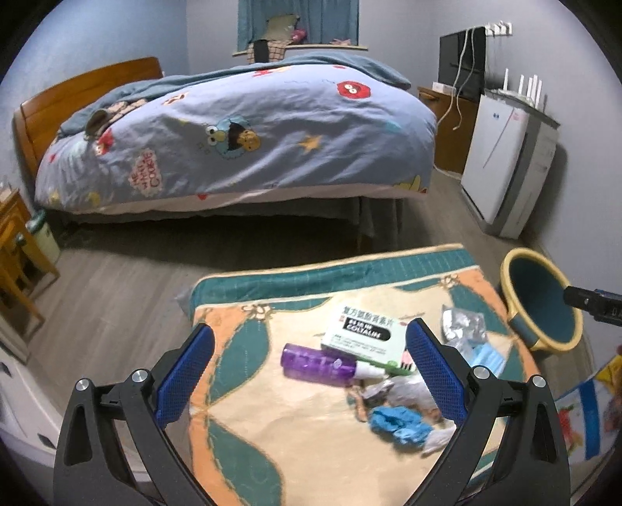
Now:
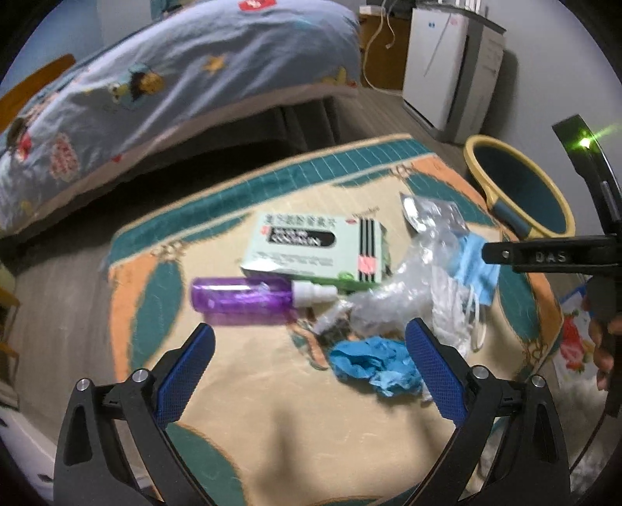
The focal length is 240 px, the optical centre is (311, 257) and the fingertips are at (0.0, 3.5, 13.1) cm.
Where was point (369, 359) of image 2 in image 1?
[396, 419]
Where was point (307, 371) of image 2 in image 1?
[351, 421]
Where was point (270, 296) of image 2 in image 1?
[340, 369]
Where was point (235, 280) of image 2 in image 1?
[314, 351]
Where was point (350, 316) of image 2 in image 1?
[388, 390]
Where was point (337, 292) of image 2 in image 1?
[384, 373]
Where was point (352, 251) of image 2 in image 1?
[400, 346]
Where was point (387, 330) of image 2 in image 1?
[410, 404]
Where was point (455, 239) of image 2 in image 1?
[473, 347]
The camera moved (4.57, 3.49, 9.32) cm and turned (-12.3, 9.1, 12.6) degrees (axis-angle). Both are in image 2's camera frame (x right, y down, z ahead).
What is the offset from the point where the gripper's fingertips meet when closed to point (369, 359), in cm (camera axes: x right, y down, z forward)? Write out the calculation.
Same point in image 1: (396, 419)
Lens distortion: too large to triangulate
Estimated depth ~ 15.2 cm
Right of the camera ~ 4.0 cm
Down from the camera ~ 7.1 cm
From the fingertips = (right, down, depth) - fingertips = (4.0, 7.1, 15.2) - (0.0, 3.5, 13.1) = (4.0, 3.6, 2.1) cm
Would the fingertips close on that exact spot? no
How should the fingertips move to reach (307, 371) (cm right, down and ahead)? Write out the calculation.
Same point in image 1: (351, 421)
Lens distortion: too large to triangulate
Estimated depth ~ 18.0 cm
Right of the camera ~ -0.3 cm
Down from the camera ~ 9.3 cm
From the fingertips = (right, down, depth) - fingertips = (-0.3, 9.3, 18.0) - (0.0, 3.5, 13.1) = (-0.3, 5.8, 4.9) cm
Would the fingertips close on that exact spot? no
